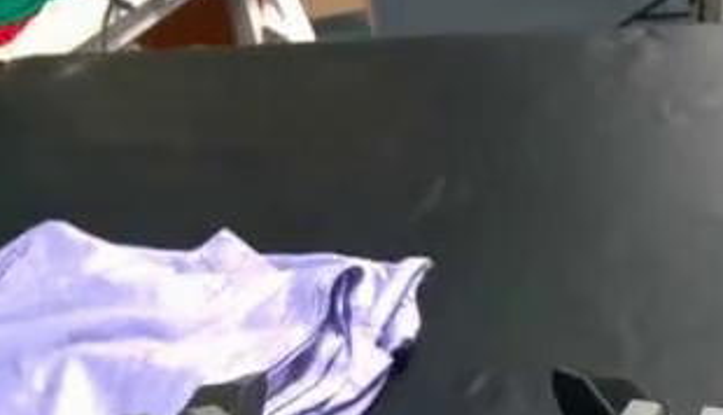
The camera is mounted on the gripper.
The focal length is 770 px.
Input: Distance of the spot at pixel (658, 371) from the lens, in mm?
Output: Approximately 330 millimeters.
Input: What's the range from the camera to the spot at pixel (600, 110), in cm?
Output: Approximately 52.5 centimeters.
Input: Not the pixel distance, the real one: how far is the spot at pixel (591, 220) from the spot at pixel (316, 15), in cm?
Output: Approximately 256.1 centimeters.
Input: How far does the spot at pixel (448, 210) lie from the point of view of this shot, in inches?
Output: Approximately 18.3 inches.
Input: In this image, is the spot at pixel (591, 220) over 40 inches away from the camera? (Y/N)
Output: N.
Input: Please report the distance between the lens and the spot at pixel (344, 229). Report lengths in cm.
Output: Approximately 47.0 centimeters.
